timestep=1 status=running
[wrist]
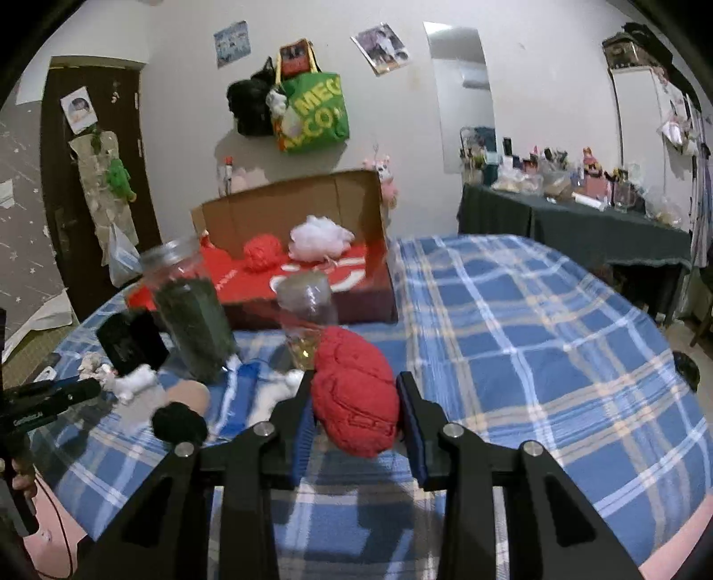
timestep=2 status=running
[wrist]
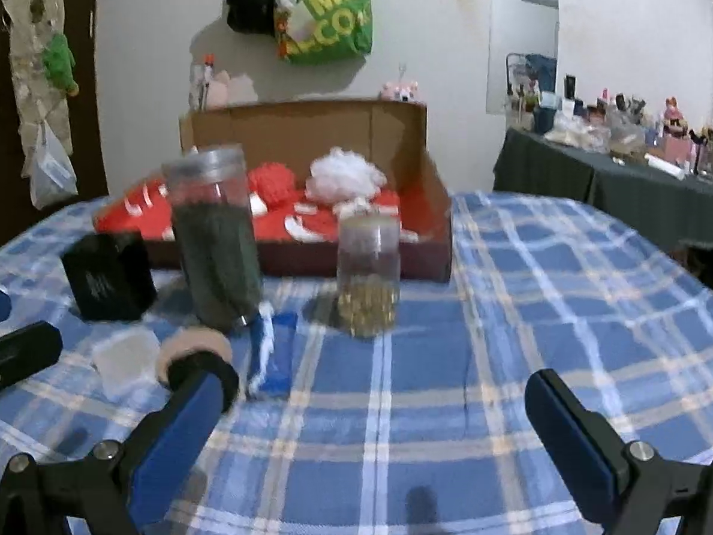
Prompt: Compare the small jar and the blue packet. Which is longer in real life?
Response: small jar

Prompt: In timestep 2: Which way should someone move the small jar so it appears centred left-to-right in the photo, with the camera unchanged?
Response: right

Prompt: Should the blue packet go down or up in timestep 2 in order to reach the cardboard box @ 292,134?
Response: up

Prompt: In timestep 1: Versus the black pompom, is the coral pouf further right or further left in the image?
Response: right

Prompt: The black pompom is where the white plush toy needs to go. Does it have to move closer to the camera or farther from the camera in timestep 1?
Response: closer

